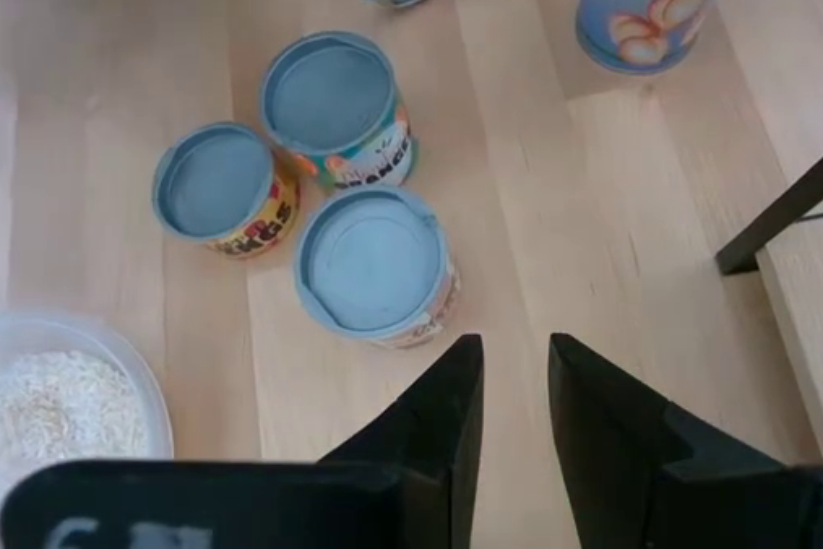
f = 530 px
What sign is the tomato can at (226, 192)'s horizontal offset from centre if leftward counts as positive, positive or negative?
=> Positive.
Using clock directions with 12 straight ahead, is the tomato can at (226, 192) nearer 9 o'clock or 3 o'clock for someone behind the camera facing the same way?
=> 9 o'clock.
